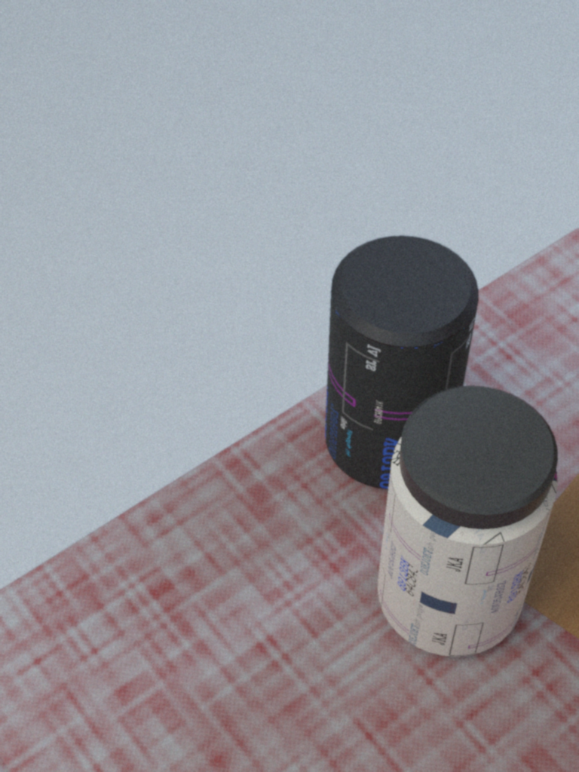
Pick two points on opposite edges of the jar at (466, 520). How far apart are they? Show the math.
Physical size ~ 6.7 cm
Edge pixels: (388, 497), (541, 543)
Apparent size = sqrt((541 - 388)**2 + (543 - 497)**2) = 160 px
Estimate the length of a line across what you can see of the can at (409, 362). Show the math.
Physical size ~ 6.4 cm
Edge pixels: (328, 359), (467, 365)
Apparent size = sqrt((467 - 328)**2 + (365 - 359)**2) = 139 px
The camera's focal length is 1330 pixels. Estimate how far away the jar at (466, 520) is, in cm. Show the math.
Distance = focal length * physical size / apparent size = 1330 * 6.7 / 160 = 55.7 cm
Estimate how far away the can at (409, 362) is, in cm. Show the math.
Distance = focal length * physical size / apparent size = 1330 * 6.4 / 139 = 61.2 cm
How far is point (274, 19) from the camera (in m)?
2.39
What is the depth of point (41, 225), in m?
2.08
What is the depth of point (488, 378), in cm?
71.5
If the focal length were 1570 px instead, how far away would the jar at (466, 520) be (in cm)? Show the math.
Distance = focal length * physical size / apparent size = 1570 * 6.7 / 160 = 65.7 cm
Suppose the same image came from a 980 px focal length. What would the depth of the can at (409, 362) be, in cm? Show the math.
Distance = focal length * physical size / apparent size = 980 * 6.4 / 139 = 45.1 cm
